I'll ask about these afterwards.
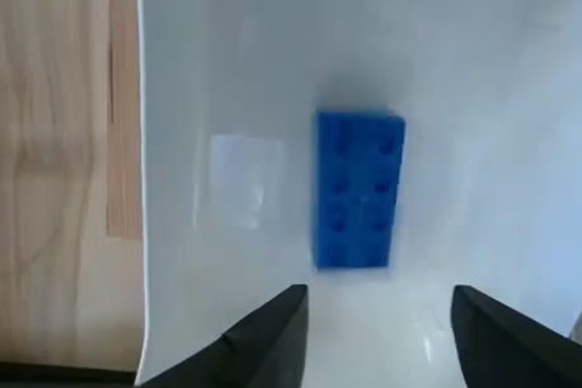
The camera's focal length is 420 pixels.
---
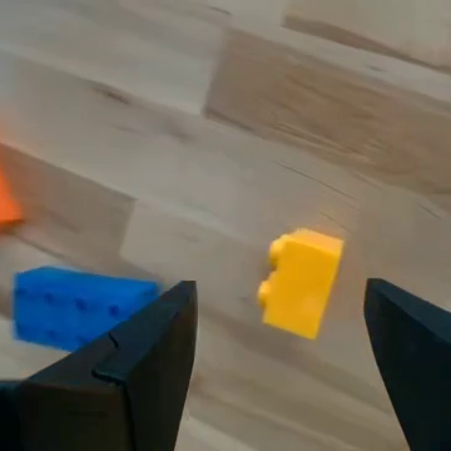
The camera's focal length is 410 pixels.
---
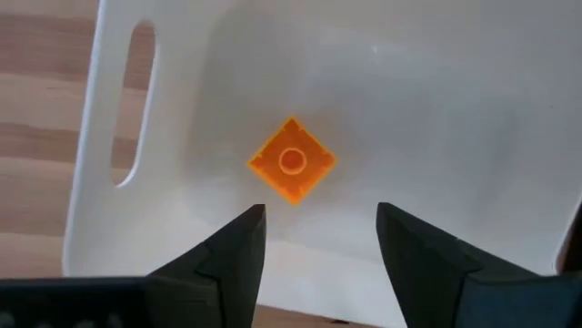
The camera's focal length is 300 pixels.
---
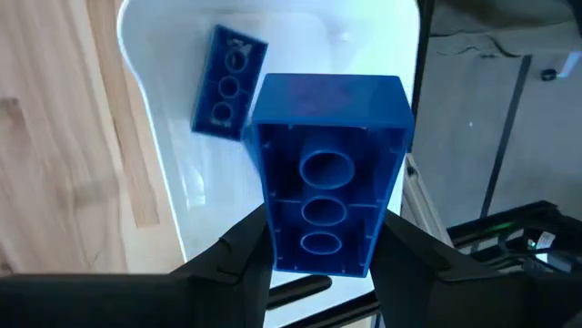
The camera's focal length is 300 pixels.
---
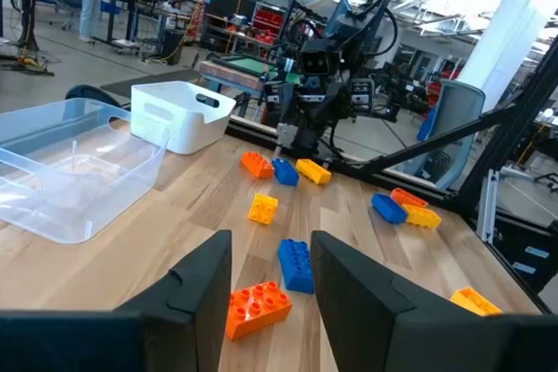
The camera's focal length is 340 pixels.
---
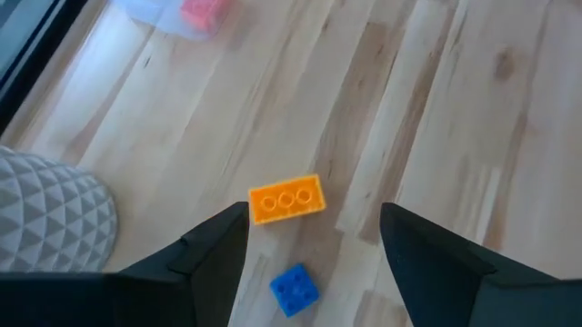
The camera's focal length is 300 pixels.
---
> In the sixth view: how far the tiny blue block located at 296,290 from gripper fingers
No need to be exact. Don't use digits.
Sixteen centimetres
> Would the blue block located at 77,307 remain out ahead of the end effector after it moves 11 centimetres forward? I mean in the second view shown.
No
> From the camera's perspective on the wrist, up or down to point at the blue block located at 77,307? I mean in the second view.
Down
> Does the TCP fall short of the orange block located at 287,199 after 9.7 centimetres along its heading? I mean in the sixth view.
Yes
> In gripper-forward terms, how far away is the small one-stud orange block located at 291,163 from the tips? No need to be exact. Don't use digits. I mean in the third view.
Four centimetres
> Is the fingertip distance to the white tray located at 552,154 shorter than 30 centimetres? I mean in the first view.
Yes
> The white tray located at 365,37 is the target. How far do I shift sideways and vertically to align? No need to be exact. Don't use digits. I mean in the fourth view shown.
Four centimetres right, seven centimetres up
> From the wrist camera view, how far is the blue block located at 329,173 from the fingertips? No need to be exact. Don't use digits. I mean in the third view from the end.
Four centimetres
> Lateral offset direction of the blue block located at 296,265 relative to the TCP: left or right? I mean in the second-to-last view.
Right
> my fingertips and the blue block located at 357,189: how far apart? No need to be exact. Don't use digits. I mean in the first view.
Seven centimetres
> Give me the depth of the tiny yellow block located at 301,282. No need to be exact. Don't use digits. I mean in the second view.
Fourteen centimetres
